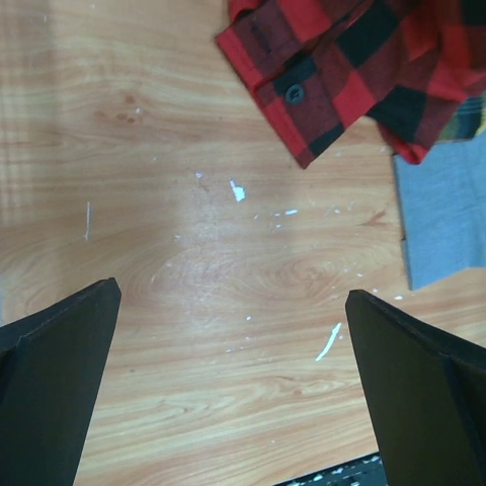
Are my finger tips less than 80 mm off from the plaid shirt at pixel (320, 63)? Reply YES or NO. NO.
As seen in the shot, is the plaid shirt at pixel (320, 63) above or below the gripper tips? Above.
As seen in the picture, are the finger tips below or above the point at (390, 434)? Above.
